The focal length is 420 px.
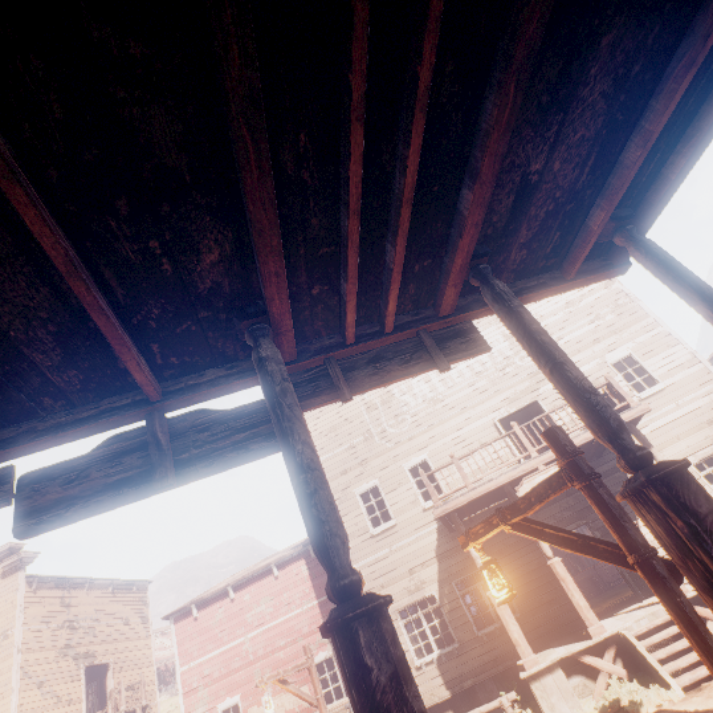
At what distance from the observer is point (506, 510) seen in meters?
4.11

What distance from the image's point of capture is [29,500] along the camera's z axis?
3.07 meters

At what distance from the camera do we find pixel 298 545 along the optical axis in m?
18.4

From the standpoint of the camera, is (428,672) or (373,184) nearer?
(373,184)

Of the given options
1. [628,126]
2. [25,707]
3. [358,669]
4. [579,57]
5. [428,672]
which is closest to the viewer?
[358,669]

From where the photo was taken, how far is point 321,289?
11.3 feet

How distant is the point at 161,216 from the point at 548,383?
15153 millimetres

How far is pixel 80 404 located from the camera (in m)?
3.41

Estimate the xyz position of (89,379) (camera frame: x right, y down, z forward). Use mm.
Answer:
(-2052, 176, 3241)

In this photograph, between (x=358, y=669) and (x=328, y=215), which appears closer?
(x=358, y=669)

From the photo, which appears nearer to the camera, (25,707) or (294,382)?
(294,382)

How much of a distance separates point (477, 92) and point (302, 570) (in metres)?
18.4

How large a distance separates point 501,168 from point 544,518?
12.9 metres

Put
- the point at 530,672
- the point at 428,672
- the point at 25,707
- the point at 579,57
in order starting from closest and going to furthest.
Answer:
the point at 579,57, the point at 530,672, the point at 428,672, the point at 25,707

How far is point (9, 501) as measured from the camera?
9.91 ft

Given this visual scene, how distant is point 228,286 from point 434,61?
6.20ft

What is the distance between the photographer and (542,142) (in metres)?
3.17

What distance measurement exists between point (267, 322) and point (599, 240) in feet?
11.2

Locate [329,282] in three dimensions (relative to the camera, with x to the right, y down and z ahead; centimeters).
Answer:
(-22, -59, 341)

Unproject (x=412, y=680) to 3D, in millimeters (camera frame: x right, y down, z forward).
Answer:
(253, 1461, 1907)

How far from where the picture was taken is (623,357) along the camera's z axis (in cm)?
1490

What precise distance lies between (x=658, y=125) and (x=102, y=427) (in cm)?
488

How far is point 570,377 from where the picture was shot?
3004 millimetres
